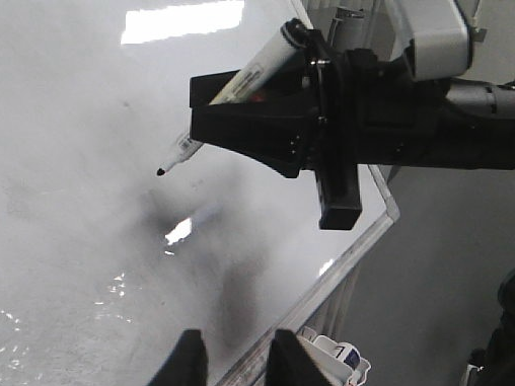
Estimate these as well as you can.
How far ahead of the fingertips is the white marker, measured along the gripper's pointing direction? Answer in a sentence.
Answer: Measured along the approach axis, the fingertips are short of the white marker by 18.3cm.
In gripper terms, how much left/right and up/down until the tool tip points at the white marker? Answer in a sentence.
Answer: Relative to where the gripper currently aims, the white marker lies 2.7cm to the right and 6.8cm up.
